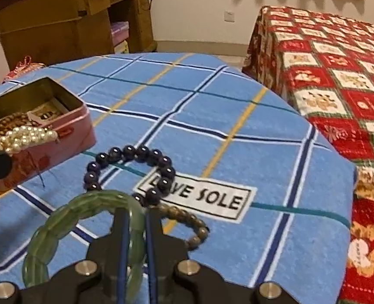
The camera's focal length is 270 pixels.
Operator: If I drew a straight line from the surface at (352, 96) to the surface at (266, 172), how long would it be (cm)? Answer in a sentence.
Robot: A straight line from the surface at (352, 96) to the surface at (266, 172) would be 27.3 cm long.
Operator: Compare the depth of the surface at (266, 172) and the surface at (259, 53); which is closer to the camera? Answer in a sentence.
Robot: Between the surface at (266, 172) and the surface at (259, 53), the one closer to the camera is the surface at (266, 172).
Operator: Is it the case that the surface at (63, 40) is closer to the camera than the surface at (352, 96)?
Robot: no
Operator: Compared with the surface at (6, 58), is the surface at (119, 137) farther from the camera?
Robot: no
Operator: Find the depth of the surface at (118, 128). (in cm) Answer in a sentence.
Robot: Measured from the camera, the surface at (118, 128) is 29.6 cm away.
